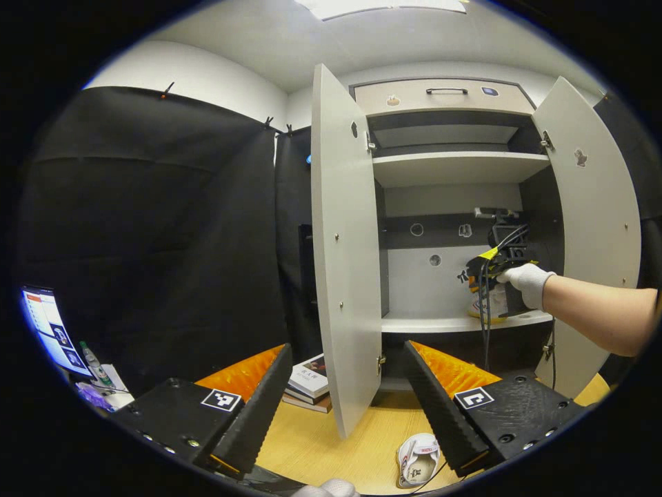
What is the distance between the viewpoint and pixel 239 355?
2.625 ft

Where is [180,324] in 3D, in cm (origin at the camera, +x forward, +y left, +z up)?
(63.7, 57.3, -31.4)

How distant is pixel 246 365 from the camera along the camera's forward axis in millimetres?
108

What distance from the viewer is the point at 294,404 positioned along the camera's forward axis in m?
0.504

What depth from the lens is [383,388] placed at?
0.426m

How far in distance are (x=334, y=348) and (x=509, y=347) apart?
617 millimetres

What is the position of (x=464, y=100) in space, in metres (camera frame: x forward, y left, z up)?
(0.346, -0.315, 0.420)

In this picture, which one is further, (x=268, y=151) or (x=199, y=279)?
(x=268, y=151)

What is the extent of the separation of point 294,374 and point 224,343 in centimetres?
37.8

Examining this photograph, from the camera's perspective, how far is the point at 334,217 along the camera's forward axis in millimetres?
261

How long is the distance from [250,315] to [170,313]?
363 mm

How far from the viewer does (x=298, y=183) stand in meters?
1.041

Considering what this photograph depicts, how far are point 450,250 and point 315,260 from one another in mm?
543

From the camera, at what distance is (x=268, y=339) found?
3.056 ft

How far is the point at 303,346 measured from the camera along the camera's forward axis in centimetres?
102.4

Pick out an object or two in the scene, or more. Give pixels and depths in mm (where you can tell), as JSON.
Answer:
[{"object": "shoe cabinet", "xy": [457, 168], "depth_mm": 469}, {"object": "lit monitor", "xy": [54, 330]}, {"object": "desk", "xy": [338, 446]}]

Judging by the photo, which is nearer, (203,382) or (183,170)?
(203,382)

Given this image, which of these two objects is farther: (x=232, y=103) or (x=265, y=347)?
(x=232, y=103)
